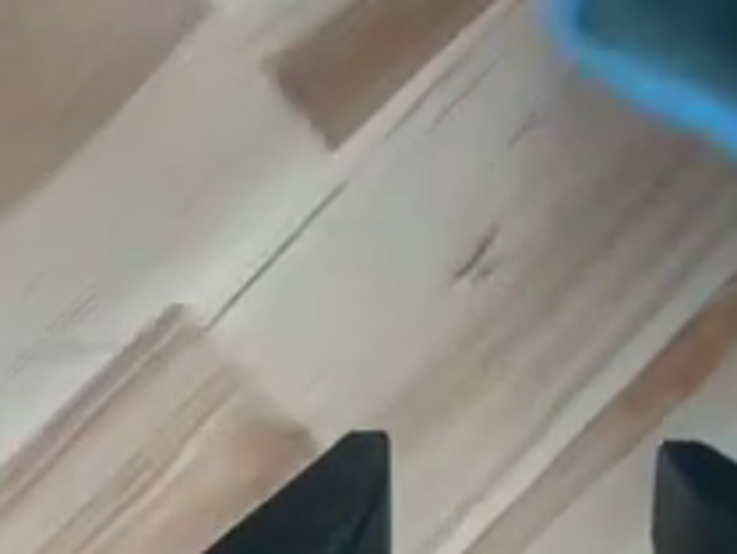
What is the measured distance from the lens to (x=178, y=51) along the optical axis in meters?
0.21

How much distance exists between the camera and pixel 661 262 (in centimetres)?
25.9

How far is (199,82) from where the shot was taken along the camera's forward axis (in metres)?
0.21

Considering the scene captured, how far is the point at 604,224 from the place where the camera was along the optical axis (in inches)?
9.83

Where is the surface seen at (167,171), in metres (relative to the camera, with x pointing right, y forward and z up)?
(-0.036, 0.210, 0.019)

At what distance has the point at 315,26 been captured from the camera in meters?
0.21

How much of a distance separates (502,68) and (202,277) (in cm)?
7.3

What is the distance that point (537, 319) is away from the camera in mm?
249

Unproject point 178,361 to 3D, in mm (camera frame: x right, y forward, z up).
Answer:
(-36, 220, -16)

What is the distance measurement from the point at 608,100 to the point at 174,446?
115mm

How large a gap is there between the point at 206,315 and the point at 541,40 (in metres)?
0.09

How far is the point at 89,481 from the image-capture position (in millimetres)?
219

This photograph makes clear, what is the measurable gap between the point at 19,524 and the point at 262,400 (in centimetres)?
5.0

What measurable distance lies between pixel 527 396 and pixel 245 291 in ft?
0.23

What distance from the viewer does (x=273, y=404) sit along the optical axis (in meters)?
0.23

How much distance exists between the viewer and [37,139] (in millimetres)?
200

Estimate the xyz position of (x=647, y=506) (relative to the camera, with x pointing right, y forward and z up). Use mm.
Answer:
(69, 275, -56)
